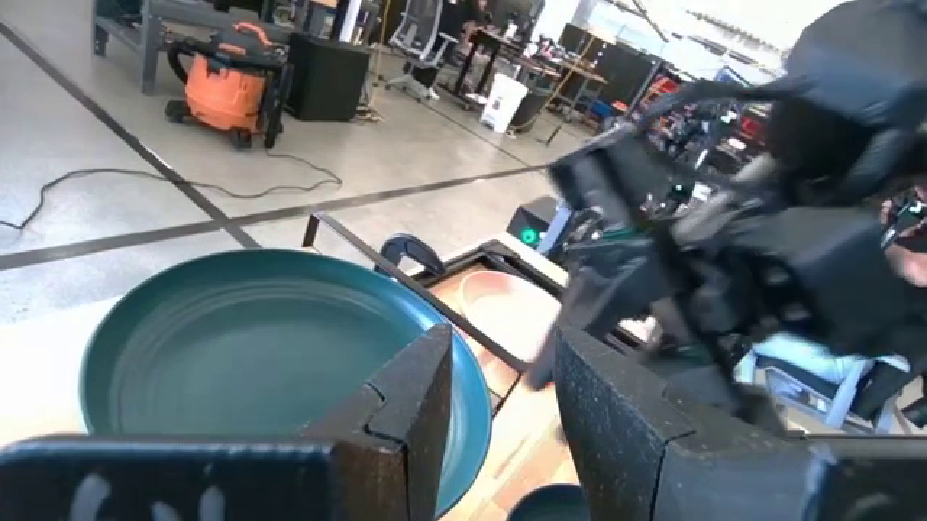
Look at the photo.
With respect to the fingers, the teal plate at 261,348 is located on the left.
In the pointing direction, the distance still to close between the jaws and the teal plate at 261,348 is 0.14 metres.
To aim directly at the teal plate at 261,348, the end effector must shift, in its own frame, down.
